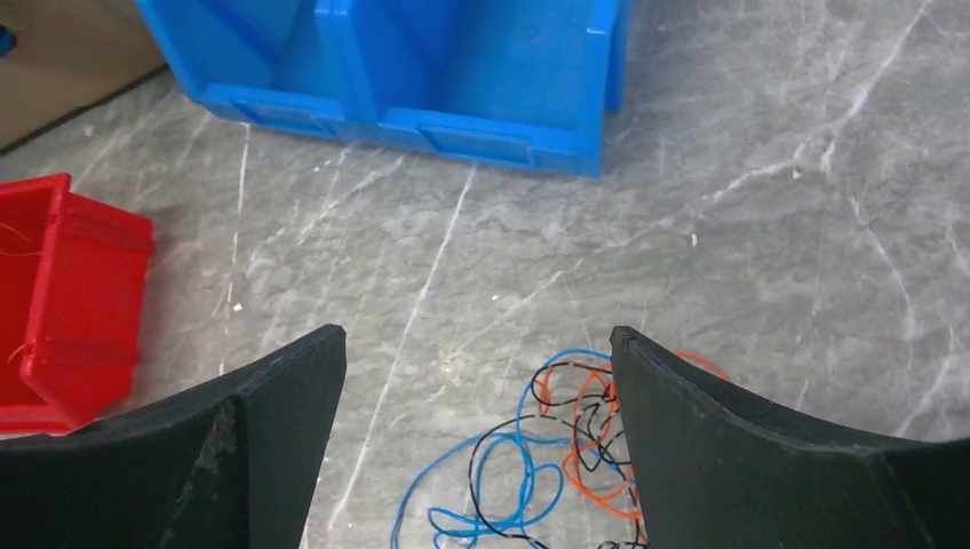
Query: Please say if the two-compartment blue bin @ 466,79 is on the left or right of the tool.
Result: left
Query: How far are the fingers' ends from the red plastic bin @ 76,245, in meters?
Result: 0.352
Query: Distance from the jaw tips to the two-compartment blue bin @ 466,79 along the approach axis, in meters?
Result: 0.265
